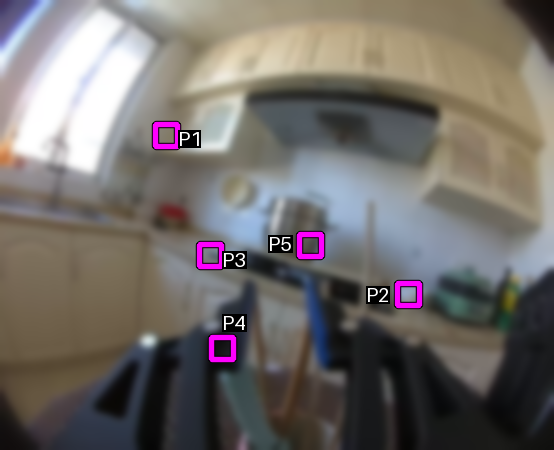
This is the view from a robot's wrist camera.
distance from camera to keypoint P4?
2.7 in.
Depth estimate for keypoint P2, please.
25.5 in.
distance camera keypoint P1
56.7 in.
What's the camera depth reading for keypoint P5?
35.9 in.
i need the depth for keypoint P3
34.0 in.
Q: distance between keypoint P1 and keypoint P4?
72.4 in.
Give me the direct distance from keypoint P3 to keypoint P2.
31.5 in.
